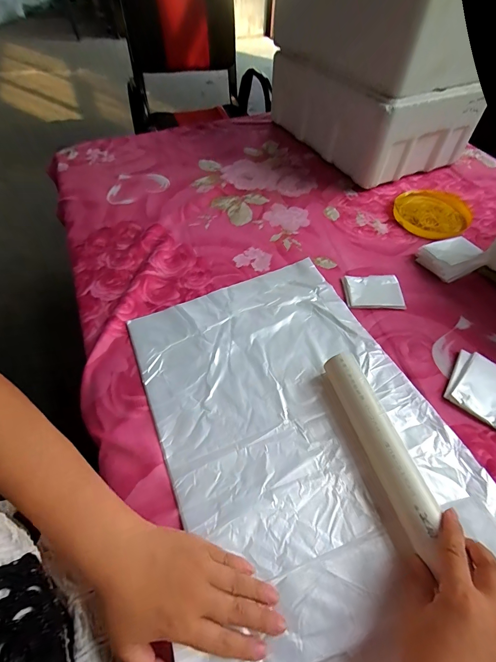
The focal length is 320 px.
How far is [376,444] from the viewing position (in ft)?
1.07

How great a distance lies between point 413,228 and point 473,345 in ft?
0.80

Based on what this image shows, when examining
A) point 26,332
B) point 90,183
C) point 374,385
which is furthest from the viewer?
point 26,332

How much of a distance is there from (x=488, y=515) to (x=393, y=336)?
0.728ft

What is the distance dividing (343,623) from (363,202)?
0.62 m

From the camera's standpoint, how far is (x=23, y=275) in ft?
5.03

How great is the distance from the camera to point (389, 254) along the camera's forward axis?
542mm

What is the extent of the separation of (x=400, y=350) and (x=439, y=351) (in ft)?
0.17

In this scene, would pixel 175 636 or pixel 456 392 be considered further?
pixel 456 392

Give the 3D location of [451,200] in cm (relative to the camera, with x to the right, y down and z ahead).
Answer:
(38.3, -24.5, 60.9)

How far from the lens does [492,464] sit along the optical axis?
1.133 feet

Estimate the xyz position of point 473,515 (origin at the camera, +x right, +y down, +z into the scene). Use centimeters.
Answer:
(21.4, 17.5, 30.7)

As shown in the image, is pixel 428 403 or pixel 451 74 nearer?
pixel 428 403

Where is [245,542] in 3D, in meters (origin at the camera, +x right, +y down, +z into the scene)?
(-0.003, 0.200, 0.306)

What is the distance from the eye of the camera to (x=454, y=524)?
0.28m

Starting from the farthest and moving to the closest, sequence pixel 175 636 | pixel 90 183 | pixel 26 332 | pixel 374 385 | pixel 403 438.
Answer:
pixel 26 332 > pixel 90 183 > pixel 374 385 > pixel 403 438 > pixel 175 636

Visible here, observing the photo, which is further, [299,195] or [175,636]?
[299,195]

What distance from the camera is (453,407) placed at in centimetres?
38.7

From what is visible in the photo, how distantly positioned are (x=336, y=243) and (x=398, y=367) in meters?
0.25

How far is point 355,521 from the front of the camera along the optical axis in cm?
31.8

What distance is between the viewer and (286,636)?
267 mm

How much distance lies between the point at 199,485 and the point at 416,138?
26.37 inches

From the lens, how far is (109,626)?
246mm
